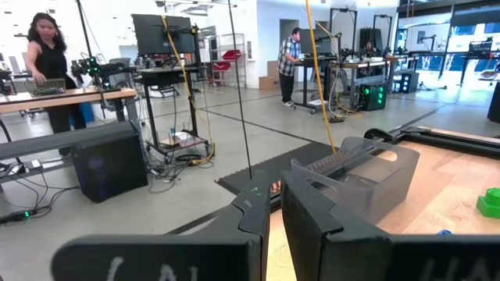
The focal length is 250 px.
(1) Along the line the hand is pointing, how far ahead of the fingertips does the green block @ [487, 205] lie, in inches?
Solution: about 8.9 inches
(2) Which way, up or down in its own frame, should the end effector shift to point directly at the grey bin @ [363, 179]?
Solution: down
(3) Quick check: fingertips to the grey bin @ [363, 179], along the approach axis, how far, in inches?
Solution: about 13.7 inches
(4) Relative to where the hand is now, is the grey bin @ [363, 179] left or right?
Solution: right
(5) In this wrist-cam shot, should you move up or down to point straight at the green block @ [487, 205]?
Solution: down
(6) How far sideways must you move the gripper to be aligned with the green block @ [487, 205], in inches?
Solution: 13.4 inches to the right
